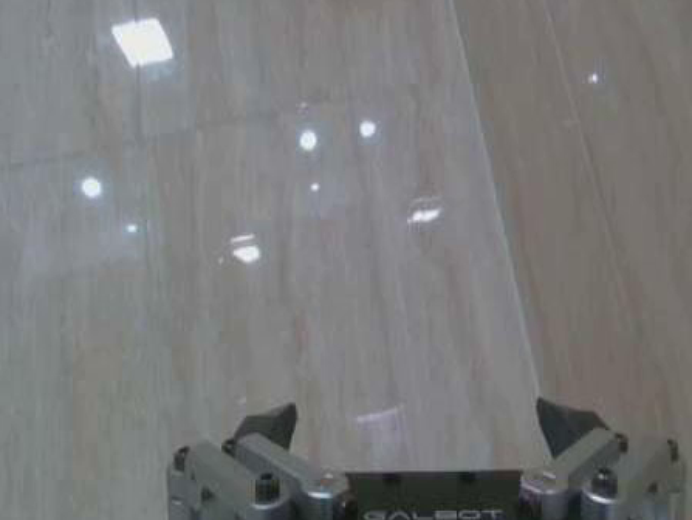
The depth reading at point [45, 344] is 0.60 m.
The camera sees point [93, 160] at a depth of 0.66 m.
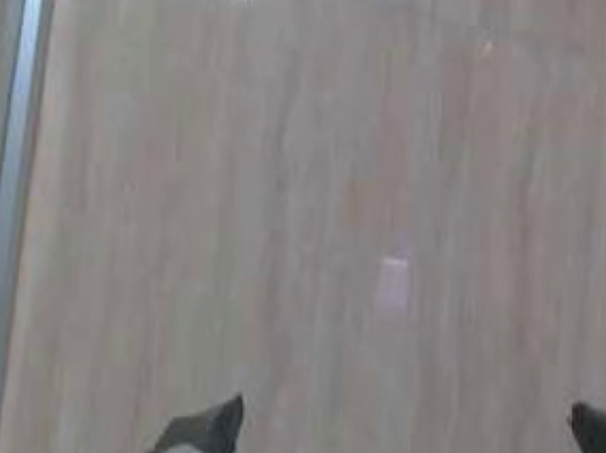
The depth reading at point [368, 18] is 0.99 m.
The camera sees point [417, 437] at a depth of 1.00 m.
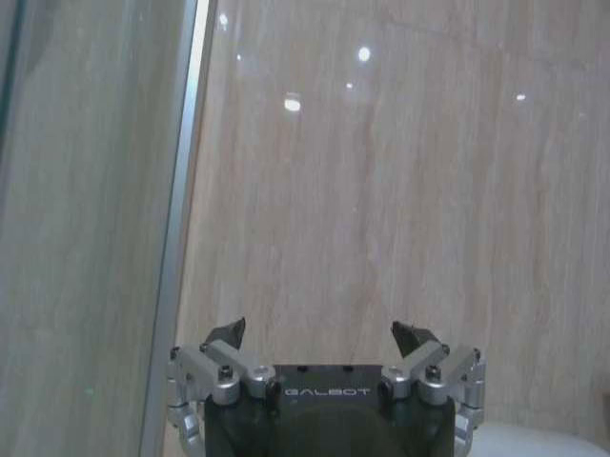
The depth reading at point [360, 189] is 0.61 m.
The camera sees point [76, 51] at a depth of 0.55 m.
